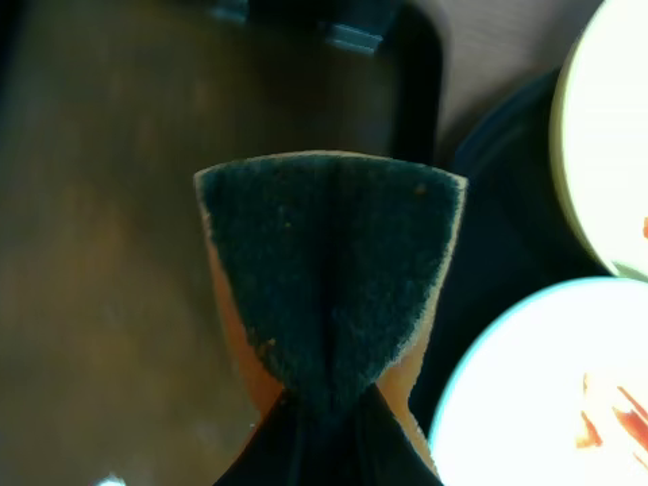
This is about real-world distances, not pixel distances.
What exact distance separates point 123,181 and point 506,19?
0.222 m

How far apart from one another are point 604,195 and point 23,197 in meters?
0.281

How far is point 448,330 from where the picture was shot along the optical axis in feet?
0.699

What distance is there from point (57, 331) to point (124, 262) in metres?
0.037

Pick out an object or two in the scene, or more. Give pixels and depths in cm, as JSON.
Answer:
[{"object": "sponge", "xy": [326, 270], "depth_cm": 8.4}]

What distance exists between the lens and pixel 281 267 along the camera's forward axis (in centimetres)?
8.4

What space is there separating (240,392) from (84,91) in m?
0.146

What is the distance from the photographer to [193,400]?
0.185m

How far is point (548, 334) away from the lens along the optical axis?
0.220 m

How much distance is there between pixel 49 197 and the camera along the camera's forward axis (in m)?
0.180

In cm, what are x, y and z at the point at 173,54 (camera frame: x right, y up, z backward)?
(-6.8, 8.5, -19.8)

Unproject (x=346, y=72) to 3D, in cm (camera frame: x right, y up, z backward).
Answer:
(1.1, 8.4, -21.7)

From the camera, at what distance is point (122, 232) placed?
185mm

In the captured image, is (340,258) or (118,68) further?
(118,68)

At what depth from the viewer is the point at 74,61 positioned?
187 mm

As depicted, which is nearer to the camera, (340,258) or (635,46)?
(340,258)

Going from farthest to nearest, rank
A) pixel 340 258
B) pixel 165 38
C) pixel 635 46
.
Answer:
pixel 635 46, pixel 165 38, pixel 340 258

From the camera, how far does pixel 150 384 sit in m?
0.182
